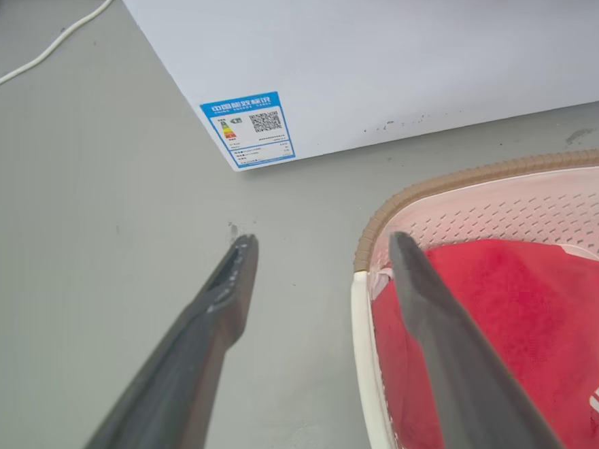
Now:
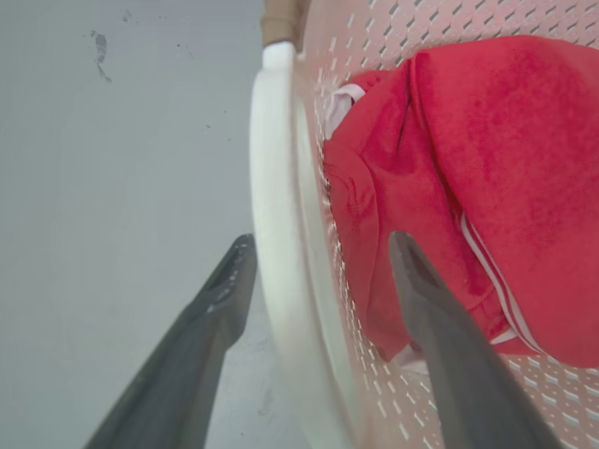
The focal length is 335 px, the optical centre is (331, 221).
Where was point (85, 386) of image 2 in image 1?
out of view
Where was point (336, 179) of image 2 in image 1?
[379, 326]
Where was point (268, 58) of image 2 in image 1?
[357, 277]
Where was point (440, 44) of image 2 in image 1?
[441, 245]
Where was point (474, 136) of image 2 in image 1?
[468, 302]
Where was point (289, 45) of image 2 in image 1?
[364, 270]
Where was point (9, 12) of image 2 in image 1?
[175, 205]
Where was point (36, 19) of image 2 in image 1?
[192, 210]
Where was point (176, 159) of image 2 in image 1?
[269, 305]
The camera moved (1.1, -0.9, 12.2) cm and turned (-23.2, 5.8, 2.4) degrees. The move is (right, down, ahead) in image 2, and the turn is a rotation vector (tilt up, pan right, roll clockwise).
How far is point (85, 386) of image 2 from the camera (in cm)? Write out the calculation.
Same point in image 1: out of view, so can't triangulate
Estimated depth ≈ 25.0 cm
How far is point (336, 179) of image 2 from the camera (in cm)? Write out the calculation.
Same point in image 1: (379, 326)
Lens distortion: small
Corrected for the turn = (379, 326) rotated by (23.2, -5.8, -2.4) degrees = (344, 185)
Shift in x = 344 - 336 = 8 px, too small to triangulate
Estimated depth ≈ 19.0 cm
